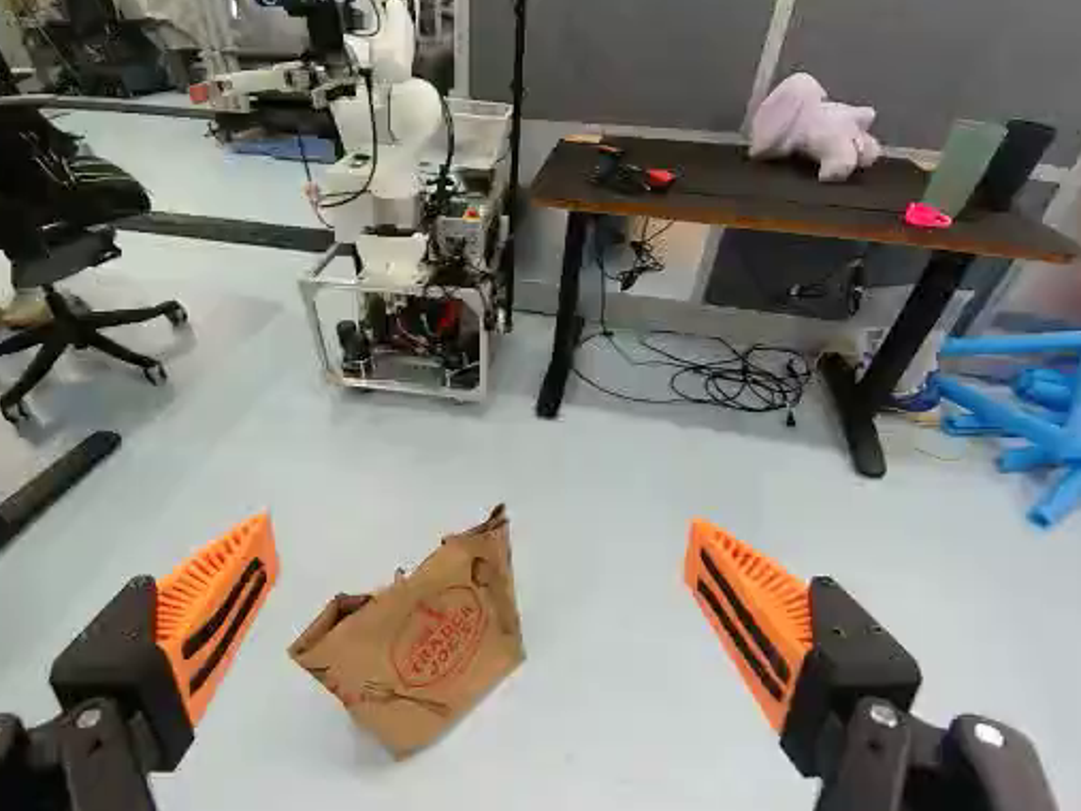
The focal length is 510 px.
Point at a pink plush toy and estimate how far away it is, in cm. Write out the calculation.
Position in the image: (796, 120)
Endpoints: (760, 109), (879, 150)
Apparent size = √((879 - 760)² + (150 - 109)²) = 126 px
Physical size ≈ 30.0 cm
Distance = focal length × physical size / apparent size = 510 × 30.0 / 126 = 121.4 cm
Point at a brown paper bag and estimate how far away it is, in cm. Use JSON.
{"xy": [408, 654], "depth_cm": 79.2}
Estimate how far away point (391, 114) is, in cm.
107.5
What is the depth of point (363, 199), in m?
1.24
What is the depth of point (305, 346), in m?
1.79
